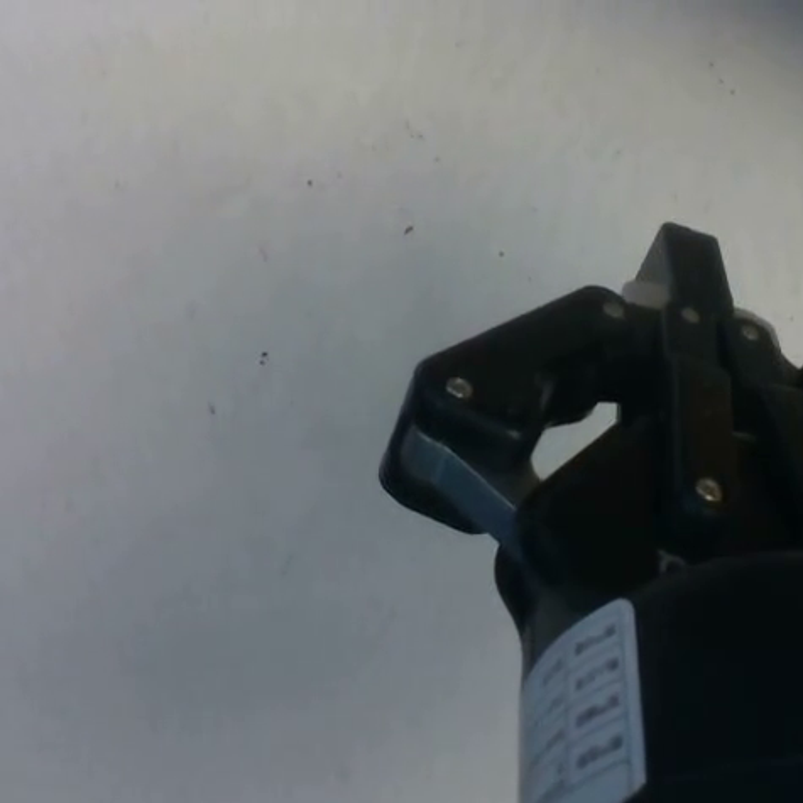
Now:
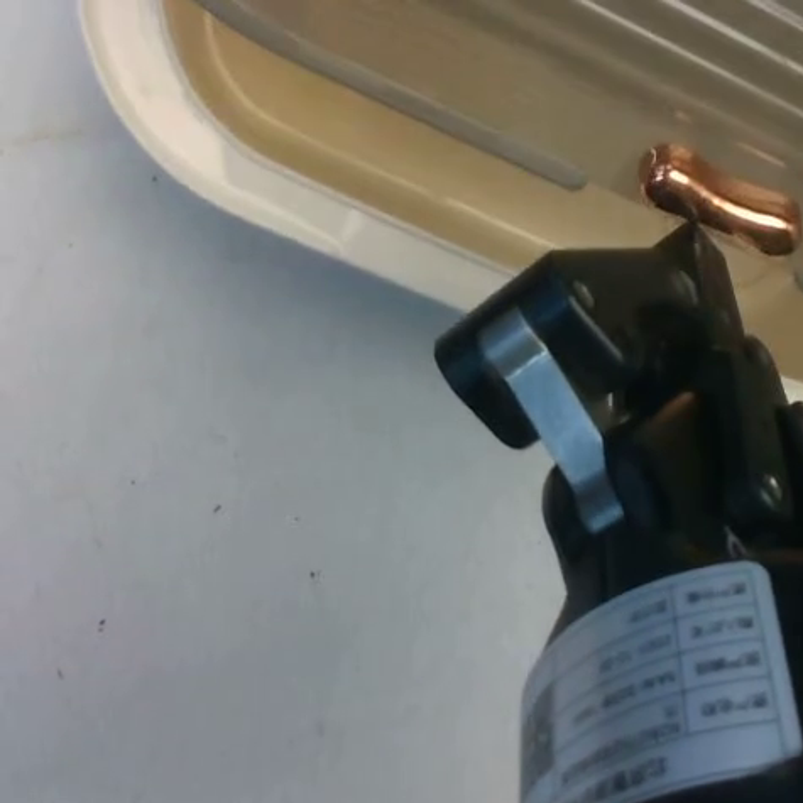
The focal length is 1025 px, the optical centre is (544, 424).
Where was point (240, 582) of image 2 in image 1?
[427, 326]
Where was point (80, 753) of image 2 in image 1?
[231, 503]
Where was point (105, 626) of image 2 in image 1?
[267, 360]
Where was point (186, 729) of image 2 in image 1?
[351, 491]
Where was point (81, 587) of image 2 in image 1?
[242, 310]
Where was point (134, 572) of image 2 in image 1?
[304, 298]
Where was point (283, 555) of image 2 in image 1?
[480, 298]
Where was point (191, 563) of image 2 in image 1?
[372, 296]
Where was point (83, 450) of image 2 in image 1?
[252, 134]
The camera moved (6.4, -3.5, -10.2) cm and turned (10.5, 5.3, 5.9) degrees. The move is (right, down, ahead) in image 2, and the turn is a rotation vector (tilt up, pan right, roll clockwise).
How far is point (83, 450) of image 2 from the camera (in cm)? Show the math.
In image 1: (252, 134)
Lens distortion: small
With the camera's turn undone = (252, 134) rotated by (-10.5, -5.3, -5.9) degrees = (138, 359)
Parallax in y = 359 − 450 = -91 px
Pixels from centre = 359 − 424 = -65 px
Depth = (focal length × move down − pixels from centre × move ahead) ÷ parallax = (1025 × (-3.5) − (-65) × (-10.2)) ÷ (-91) = (-3587.5 − 663) ÷ (-91) = -4250.5 ÷ (-91) = 46.7 cm
